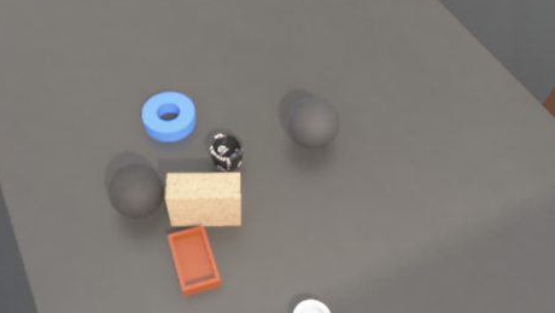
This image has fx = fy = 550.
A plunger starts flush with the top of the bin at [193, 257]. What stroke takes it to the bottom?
1.1 centimetres.

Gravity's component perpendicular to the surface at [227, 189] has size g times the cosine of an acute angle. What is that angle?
0°.

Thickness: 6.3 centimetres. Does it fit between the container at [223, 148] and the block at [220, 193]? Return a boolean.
False

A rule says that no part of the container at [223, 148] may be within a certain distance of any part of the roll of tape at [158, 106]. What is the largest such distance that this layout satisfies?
4.7 centimetres.

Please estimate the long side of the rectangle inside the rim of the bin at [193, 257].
6.5 centimetres.

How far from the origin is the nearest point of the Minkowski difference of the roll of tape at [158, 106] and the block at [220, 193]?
9.6 centimetres.

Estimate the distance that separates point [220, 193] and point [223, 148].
12.2 centimetres.

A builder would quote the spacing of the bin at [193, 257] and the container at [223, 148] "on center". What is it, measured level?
15.3 centimetres.

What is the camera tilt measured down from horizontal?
54°.

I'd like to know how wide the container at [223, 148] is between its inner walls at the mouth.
3.5 centimetres.

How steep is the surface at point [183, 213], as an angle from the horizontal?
90°.

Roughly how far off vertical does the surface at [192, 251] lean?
90°.

